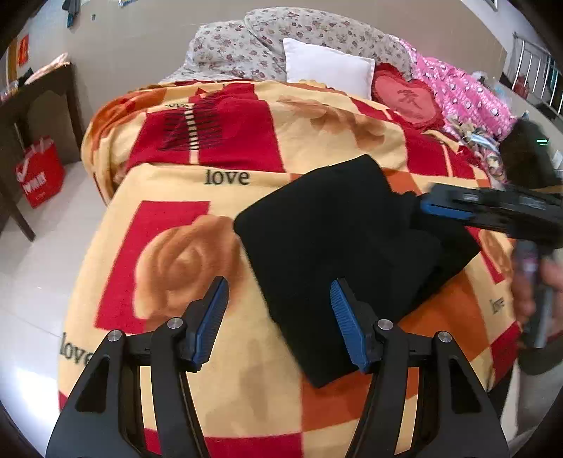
Is the folded black pants near [338, 247] less than 10 centimeters away from where the picture was taken?
no
Looking at this photo, what's the depth of the point at [170, 60]? No need to be exact.
81 centimeters, roughly.
How far from the camera would you say the point at [254, 86] is? No need to be exact.
The camera is 37 centimeters from the point at [254, 86].
Could you work out the distance between the folded black pants near [338, 247] and the point at [276, 60]? No need to be exact.
The distance is about 87 centimeters.
Tell me the distance from the viewpoint to the point at [96, 196]. No need to be exact.
About 87 centimeters from the camera.
Calculate the distance from the point at [147, 74] to the point at [170, 60]. No need to be exact.
Looks like 17 centimeters.
